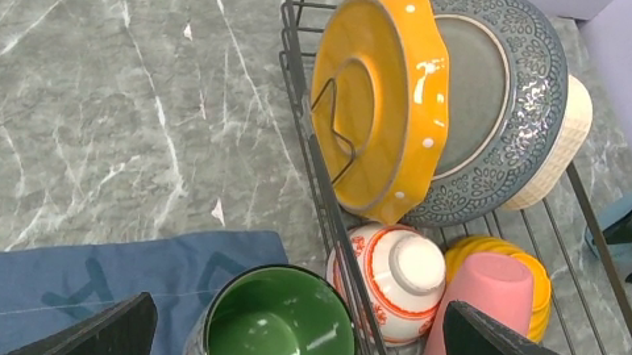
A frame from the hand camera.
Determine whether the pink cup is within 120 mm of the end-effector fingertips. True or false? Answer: false
